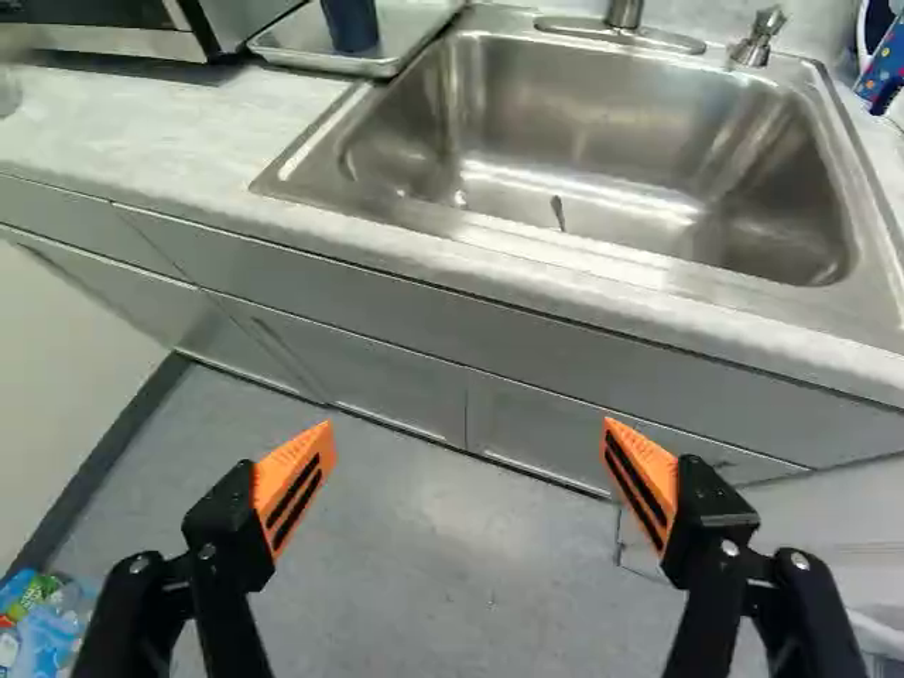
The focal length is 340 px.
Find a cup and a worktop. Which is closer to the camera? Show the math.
Cup: pixel (349, 27), depth ~ 45.4 cm
Worktop: pixel (157, 134), depth ~ 39.5 cm
Comparison: 39.5 < 45.4
Answer: worktop
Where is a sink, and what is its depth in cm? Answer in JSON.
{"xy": [608, 157], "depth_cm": 59.5}
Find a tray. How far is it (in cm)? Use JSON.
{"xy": [293, 50], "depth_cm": 45.0}
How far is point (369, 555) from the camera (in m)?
0.888
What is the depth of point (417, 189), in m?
0.579
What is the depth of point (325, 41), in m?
0.490
